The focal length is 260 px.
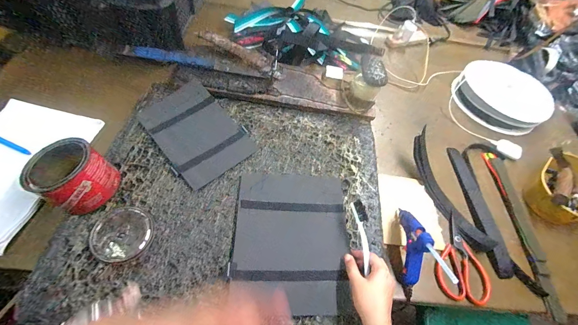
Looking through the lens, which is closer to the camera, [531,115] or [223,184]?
[223,184]

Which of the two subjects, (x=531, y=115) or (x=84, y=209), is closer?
(x=84, y=209)

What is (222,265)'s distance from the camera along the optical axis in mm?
442

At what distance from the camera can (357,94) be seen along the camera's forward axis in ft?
2.104

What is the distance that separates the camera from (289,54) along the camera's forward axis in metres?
0.758

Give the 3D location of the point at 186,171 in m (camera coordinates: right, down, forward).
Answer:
(-0.212, 0.019, 0.530)

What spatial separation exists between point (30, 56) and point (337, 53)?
0.829 meters

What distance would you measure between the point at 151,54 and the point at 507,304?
3.154ft

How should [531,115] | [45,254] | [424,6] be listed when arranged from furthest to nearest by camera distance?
[424,6]
[531,115]
[45,254]

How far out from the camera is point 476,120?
2.472 feet

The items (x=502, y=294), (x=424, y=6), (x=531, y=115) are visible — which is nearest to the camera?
(x=502, y=294)

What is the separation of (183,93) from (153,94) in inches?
3.01

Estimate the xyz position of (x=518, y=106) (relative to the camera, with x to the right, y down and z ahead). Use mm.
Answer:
(655, -161, 735)

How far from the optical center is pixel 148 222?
1.525ft

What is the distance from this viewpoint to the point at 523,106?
0.740 metres

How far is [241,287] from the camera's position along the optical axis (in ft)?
1.396

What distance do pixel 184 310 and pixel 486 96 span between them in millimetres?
905

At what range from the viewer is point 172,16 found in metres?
0.647

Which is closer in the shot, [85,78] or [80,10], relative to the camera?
[80,10]

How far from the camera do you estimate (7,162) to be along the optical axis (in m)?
0.505

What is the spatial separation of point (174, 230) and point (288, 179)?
9.36 inches

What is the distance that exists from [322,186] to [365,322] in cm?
25.3

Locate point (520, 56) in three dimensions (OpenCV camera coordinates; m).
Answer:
(0.776, -0.356, 0.863)
